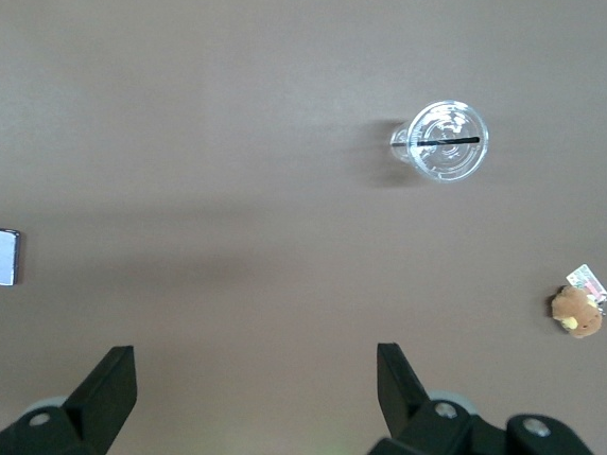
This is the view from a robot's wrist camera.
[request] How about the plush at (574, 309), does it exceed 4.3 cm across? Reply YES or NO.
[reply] YES
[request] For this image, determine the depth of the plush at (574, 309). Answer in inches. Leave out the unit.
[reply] 24.9
